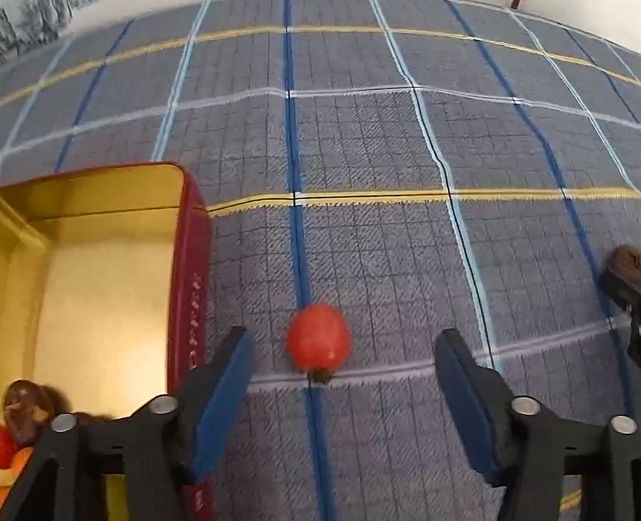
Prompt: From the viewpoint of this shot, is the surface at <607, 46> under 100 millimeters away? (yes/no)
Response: No

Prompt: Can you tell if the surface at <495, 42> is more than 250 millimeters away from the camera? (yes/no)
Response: Yes

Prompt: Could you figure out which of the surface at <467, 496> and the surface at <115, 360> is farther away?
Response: The surface at <115, 360>

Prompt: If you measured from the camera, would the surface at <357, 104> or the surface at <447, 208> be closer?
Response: The surface at <447, 208>

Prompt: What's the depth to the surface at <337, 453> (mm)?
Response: Approximately 165 millimeters

